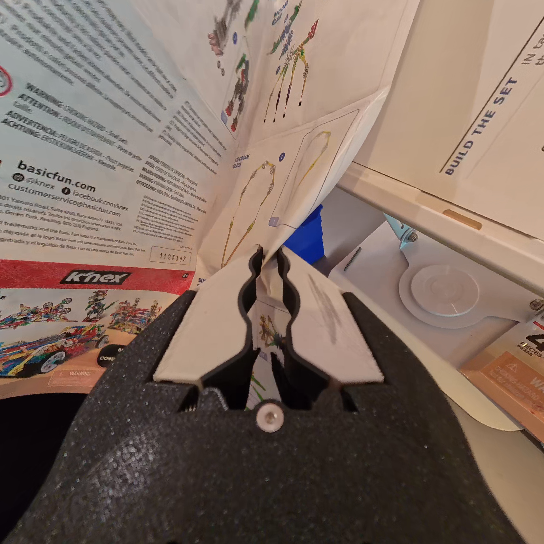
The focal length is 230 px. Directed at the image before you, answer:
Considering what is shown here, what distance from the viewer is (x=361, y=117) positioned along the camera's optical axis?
0.121 m

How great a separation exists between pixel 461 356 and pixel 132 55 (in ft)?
1.141

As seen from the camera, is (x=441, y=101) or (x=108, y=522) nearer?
(x=108, y=522)

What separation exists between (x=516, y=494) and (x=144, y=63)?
39.5 centimetres

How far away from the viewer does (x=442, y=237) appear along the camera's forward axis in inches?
4.63

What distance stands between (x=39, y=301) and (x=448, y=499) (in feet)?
0.677

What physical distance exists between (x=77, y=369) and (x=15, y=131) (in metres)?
0.155

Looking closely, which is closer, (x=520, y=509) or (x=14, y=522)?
(x=520, y=509)

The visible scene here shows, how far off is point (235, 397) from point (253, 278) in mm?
227

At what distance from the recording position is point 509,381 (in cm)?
19.9

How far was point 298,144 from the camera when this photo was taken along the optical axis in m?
0.156

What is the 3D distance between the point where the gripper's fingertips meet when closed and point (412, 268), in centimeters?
21.4

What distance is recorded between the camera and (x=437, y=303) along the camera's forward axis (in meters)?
0.249

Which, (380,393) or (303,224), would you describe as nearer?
(380,393)

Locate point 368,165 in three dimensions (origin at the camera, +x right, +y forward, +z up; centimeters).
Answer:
(6.9, 16.3, 7.7)

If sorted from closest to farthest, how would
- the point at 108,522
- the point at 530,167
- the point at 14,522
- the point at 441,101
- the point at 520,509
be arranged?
1. the point at 108,522
2. the point at 530,167
3. the point at 441,101
4. the point at 520,509
5. the point at 14,522

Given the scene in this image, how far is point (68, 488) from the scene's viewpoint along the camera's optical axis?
0.044m

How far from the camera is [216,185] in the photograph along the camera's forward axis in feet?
0.708

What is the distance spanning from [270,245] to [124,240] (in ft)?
0.362

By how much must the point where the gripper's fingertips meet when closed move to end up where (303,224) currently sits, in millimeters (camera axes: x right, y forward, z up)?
(36, 110, 40)

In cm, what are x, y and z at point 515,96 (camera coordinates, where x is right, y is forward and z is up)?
(11.3, 10.5, 8.1)

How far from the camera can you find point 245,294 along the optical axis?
3.86 inches

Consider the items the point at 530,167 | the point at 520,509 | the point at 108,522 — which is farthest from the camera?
the point at 520,509

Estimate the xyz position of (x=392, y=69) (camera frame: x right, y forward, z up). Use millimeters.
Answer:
(63, 119, 106)

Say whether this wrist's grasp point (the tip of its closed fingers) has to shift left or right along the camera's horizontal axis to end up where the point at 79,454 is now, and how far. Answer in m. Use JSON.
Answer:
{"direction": "left", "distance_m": 0.042}

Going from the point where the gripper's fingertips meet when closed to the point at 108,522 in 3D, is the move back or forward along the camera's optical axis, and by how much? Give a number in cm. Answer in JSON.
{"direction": "back", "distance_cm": 11.5}

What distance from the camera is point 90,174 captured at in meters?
0.133
